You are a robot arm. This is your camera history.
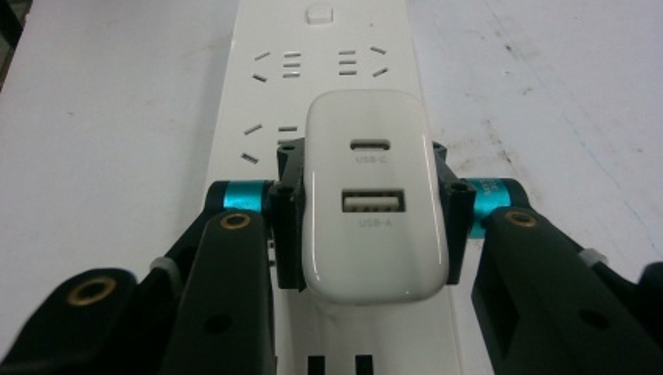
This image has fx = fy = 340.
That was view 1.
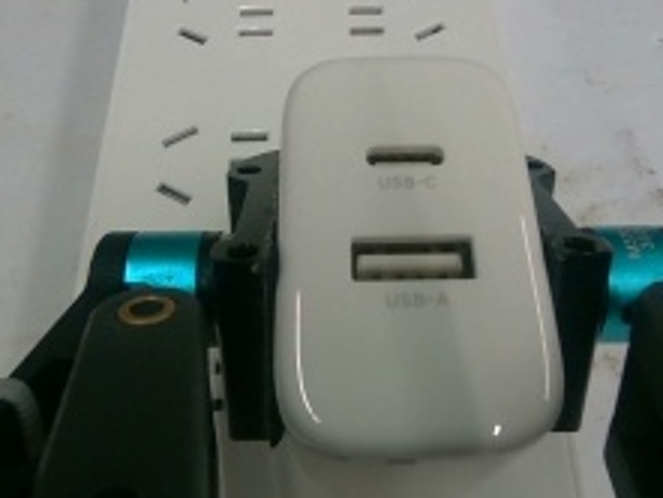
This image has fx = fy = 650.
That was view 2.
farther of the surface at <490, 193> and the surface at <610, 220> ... the surface at <610, 220>
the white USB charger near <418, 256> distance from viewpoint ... 9.0 centimeters
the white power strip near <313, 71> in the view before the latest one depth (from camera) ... 15.3 centimeters
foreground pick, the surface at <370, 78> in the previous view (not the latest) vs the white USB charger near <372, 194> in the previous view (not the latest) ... the white USB charger near <372, 194> in the previous view (not the latest)
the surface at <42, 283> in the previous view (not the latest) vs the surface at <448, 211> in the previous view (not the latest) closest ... the surface at <448, 211> in the previous view (not the latest)
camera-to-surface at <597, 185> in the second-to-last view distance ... 15.2 centimeters
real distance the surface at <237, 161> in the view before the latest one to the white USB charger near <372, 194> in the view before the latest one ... 6.6 centimeters
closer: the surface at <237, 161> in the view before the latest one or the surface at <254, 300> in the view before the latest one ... the surface at <254, 300> in the view before the latest one
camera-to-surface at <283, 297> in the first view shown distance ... 10.5 centimeters
